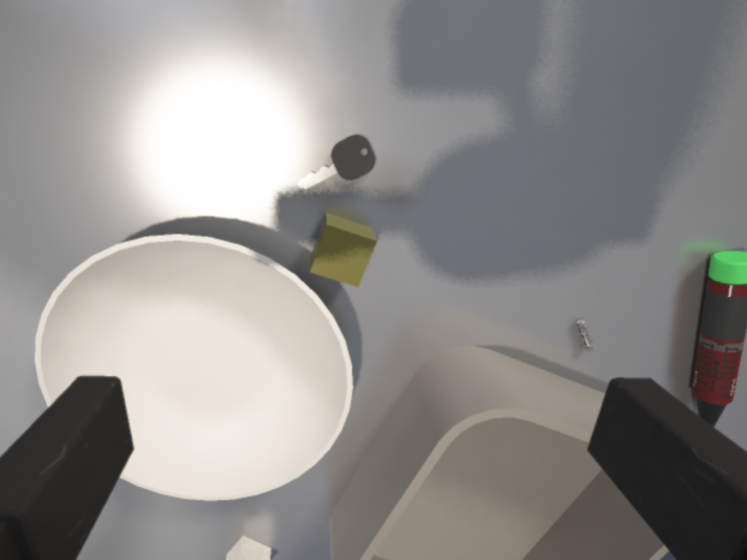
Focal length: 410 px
Can you confirm the jaws are lined up with the key to within 2 cm? Answer: No.
What is the up/down distance the TCP must travel in the tool frame to align with the bin at (488, 472) (cm)? Just the number. Use signs: + is down. Answer: 17.0
which direction should the robot hand go, and how much, to face the spot at pixel (144, 79) straight on
Use cm. Just the number. Positive means right and down. Answer: (-9.4, -8.0)
Fingertips to the bolt, what's the distance (cm)? Just the number. Answer: 21.2
